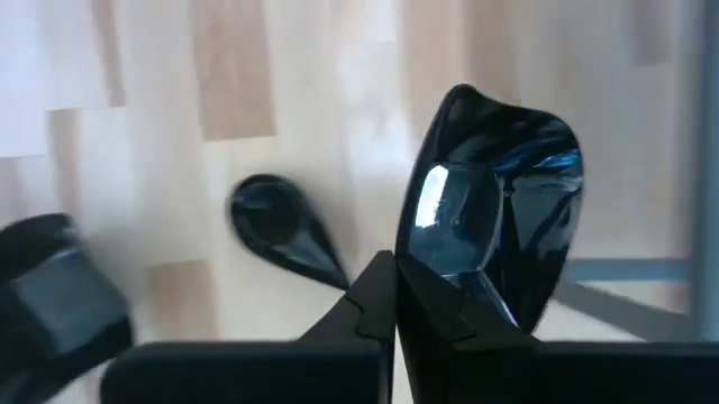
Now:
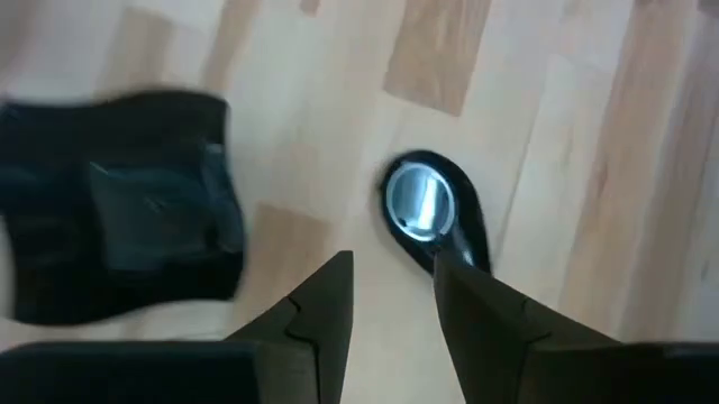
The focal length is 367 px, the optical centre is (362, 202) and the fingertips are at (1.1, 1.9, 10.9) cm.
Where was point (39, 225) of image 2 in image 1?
out of view
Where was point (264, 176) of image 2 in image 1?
[138, 245]
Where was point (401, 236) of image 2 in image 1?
[261, 248]
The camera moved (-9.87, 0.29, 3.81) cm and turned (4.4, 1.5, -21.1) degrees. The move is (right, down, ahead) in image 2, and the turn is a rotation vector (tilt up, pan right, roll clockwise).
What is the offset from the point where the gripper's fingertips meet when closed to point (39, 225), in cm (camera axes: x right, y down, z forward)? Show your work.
Same point in image 1: out of view, so can't triangulate
Estimated depth ≈ 14.5 cm
Right of the camera = (x - centre x) × depth / focal length = (39 - 362) × 14.5 / 367 = -12.8 cm
Down from the camera = (y - centre y) × depth / focal length = (225 - 202) × 14.5 / 367 = 0.9 cm
Offset = (right, down, depth) - fingertips = (-12.8, 0.9, 14.5) - (1.1, 1.9, 10.9) = (-13.9, -1.0, 3.6) cm
Would closing now pinch that exact spot? no
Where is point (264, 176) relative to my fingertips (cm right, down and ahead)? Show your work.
Same point in image 1: (138, 245)
Lens distortion: small
With the camera's turn undone = (138, 245) rotated by (-4.4, -1.5, 21.1) degrees = (118, 187)
Shift in x = 118 - 264 = -146 px
Pixels from centre = 118 - 362 = -244 px
Depth = (focal length × move right - pixels from centre × move ahead) / shift = (367 × (-9.87) - (-244) × 3.81) / (-146) = (-3622.29 - (-929.64)) / (-146) = -2692.65 / (-146) = 18.4 cm
Right of the camera = (x - centre x) × depth / focal length = (264 - 362) × 18.4 / 367 = -4.9 cm
Down from the camera = (y - centre y) × depth / focal length = (176 - 202) × 18.4 / 367 = -1.3 cm
Offset = (right, down, depth) - fingertips = (-4.9, -1.3, 18.4) - (1.1, 1.9, 10.9) = (-6.0, -3.2, 7.5) cm
Would closing now pinch that exact spot? no
